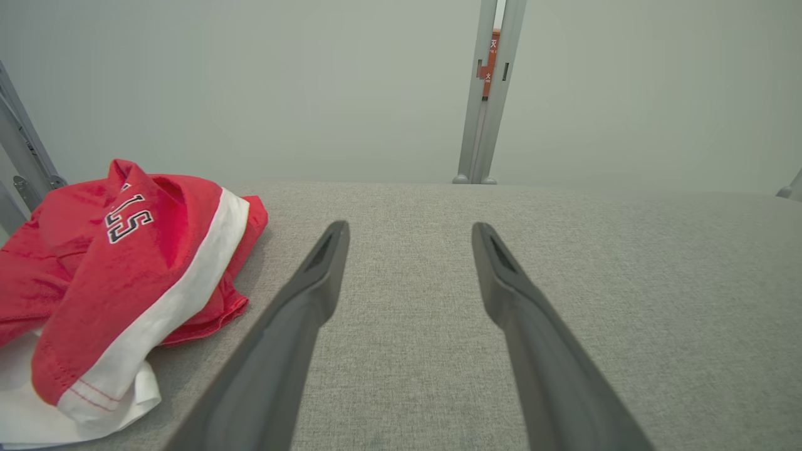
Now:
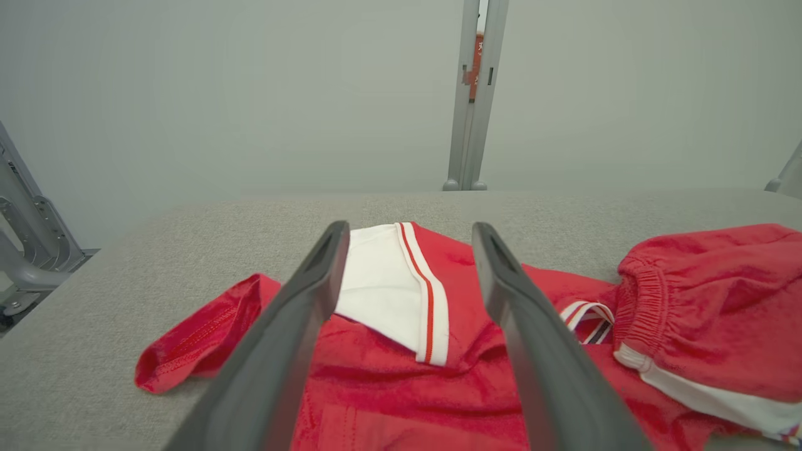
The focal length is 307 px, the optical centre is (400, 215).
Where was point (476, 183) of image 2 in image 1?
[486, 179]
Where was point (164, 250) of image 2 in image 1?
hidden
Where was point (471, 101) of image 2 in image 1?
[484, 99]
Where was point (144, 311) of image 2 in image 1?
hidden
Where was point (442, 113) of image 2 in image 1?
[455, 108]
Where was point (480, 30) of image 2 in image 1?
[496, 27]
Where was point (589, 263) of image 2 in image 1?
[601, 257]
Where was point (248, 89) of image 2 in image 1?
[264, 76]
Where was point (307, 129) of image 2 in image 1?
[321, 119]
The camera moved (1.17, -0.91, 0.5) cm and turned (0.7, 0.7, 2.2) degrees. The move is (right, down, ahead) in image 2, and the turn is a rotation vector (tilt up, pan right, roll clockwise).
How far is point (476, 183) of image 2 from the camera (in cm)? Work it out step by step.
Same point in image 1: (486, 179)
Lens distortion: small
Without the rotation = (486, 179) rotated by (-0.7, -0.7, -2.2) degrees = (480, 180)
Disparity in x = 480 - 476 = 4 px, too small to triangulate
Depth ~ 76.6 cm
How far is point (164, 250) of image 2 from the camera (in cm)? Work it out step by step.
Same point in image 1: hidden, so can't triangulate
Depth ~ 32.1 cm
